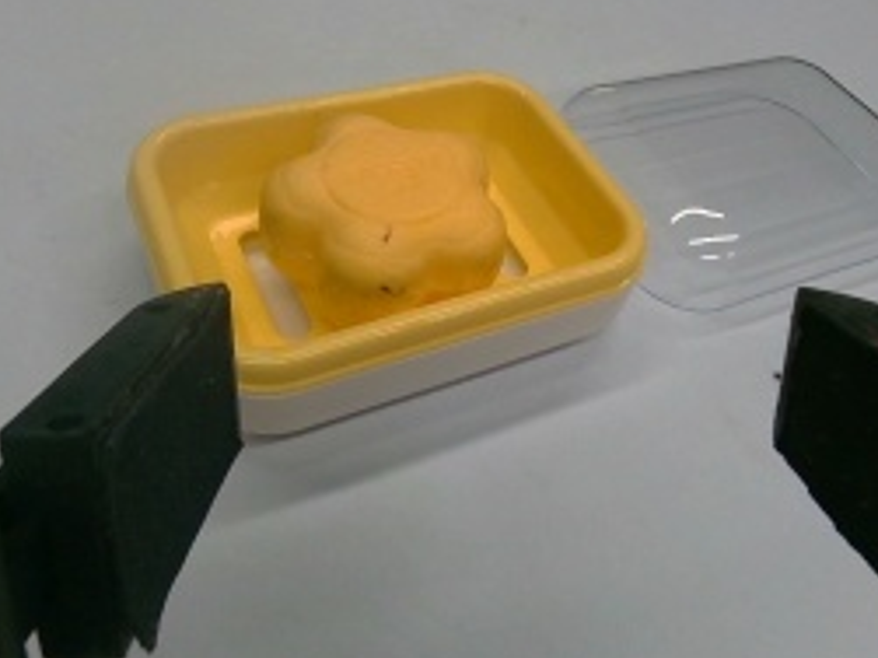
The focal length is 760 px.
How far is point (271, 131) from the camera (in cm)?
22.3
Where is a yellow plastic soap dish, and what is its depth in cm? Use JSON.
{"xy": [316, 372], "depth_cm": 17.2}
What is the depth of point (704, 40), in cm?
36.0
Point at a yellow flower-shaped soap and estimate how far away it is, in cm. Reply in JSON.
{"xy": [379, 215], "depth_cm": 18.7}
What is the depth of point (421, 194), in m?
0.195
